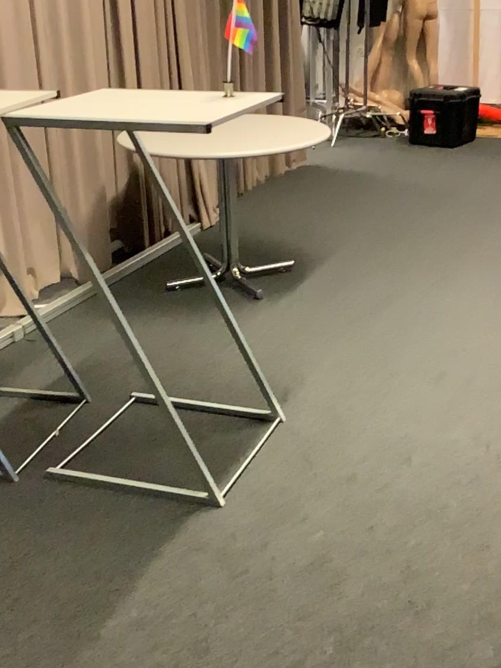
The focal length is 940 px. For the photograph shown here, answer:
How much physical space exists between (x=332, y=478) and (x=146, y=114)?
4.01ft

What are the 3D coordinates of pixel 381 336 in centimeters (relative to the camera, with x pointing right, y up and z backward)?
(55, -1, -391)

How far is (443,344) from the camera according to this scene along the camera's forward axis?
381 centimetres

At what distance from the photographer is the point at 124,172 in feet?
16.1

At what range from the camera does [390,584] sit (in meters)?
2.38

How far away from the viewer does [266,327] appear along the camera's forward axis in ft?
13.3

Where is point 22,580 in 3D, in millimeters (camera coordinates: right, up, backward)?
(-589, -637, -2436)

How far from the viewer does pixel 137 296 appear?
4.47m

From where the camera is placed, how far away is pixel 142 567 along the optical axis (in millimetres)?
2483

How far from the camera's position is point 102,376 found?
3.62 meters

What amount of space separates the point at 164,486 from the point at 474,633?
106 cm

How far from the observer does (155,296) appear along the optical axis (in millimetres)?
4464

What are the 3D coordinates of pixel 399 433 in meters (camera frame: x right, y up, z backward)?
(0.49, -0.33, -3.11)

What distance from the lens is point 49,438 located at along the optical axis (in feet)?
10.4
